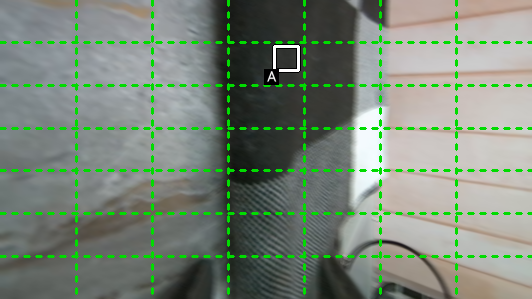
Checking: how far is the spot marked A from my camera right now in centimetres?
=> 8.9 cm
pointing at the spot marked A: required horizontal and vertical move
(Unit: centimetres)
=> 0.7 cm to the right, then 6.9 cm up
